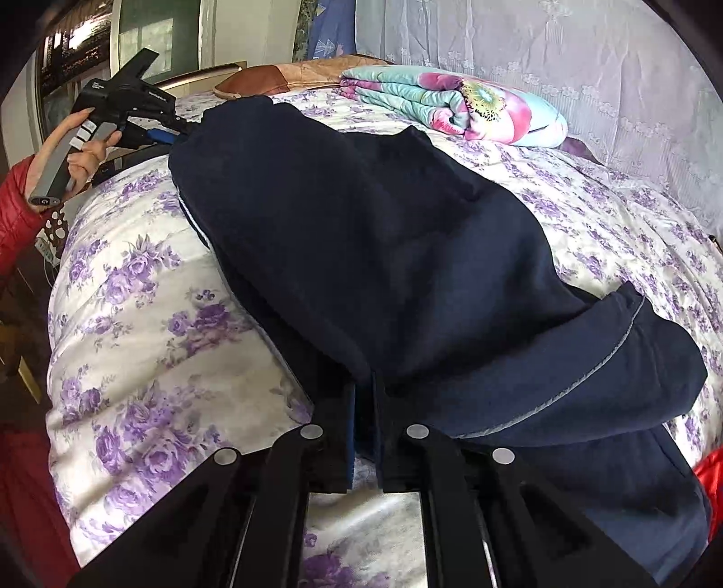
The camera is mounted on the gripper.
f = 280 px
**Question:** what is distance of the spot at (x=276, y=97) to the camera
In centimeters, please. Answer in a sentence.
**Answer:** The distance from the camera to the spot at (x=276, y=97) is 47.3 cm.

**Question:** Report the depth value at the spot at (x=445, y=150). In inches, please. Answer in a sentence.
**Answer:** Seen from the camera, the spot at (x=445, y=150) lies at a depth of 12.2 in.

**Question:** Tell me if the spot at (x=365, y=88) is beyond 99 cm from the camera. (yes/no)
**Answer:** No.

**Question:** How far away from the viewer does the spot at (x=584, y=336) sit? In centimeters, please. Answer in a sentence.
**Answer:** Along the camera's viewing axis, the spot at (x=584, y=336) is 12.3 cm out.

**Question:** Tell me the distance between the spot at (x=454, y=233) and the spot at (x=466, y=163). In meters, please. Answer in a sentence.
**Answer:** The direct distance between the spot at (x=454, y=233) and the spot at (x=466, y=163) works out to 0.220 m.

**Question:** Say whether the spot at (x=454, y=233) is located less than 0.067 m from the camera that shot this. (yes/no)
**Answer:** No.

